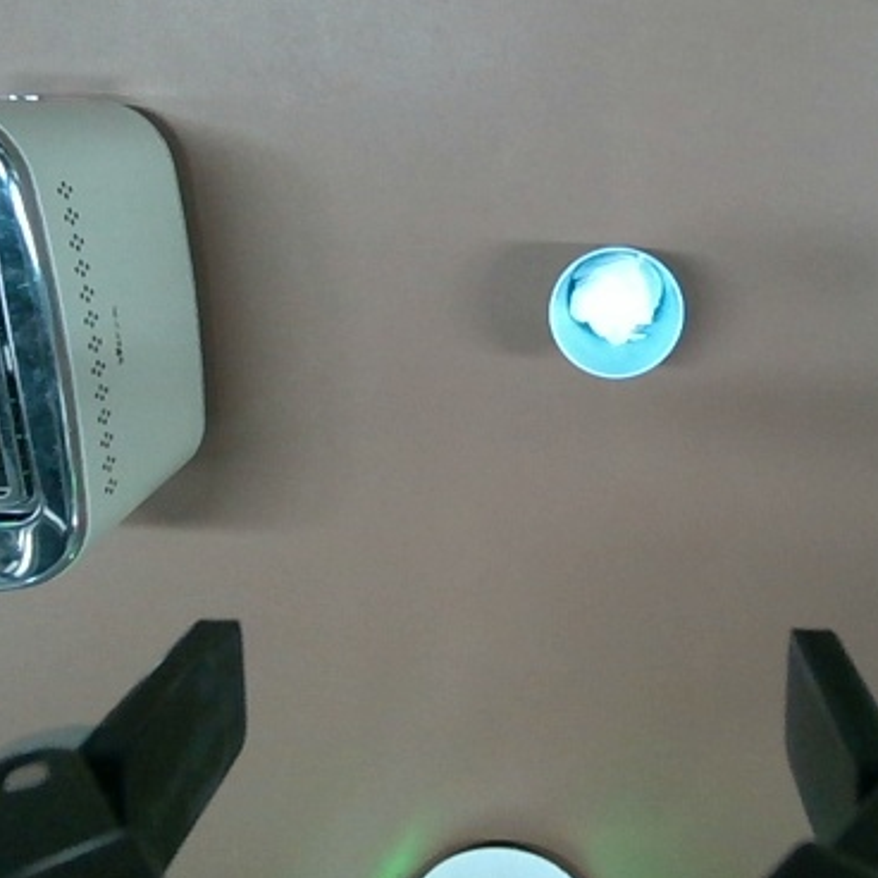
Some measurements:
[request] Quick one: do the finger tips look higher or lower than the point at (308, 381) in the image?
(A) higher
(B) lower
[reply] B
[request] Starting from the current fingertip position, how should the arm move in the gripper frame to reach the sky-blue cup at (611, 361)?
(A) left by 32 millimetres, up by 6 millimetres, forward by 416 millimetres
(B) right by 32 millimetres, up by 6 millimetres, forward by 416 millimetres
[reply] B
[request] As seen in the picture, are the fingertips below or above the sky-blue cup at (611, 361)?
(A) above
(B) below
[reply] B
